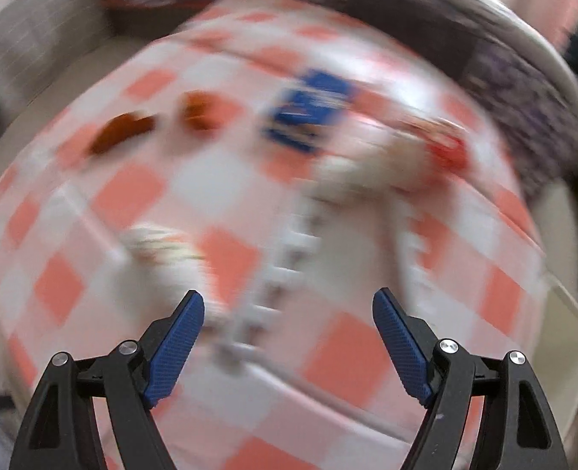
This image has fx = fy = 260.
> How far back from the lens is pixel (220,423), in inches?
Close to 5.7 inches.
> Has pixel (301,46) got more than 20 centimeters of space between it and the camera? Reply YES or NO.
YES.
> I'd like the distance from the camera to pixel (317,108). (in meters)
The camera is 0.225 meters from pixel (317,108).
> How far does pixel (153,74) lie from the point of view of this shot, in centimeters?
About 26.2 centimeters from the camera.
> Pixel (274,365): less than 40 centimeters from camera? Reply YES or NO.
YES.
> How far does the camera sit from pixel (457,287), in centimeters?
Pixel (457,287) sits about 19.2 centimeters away.
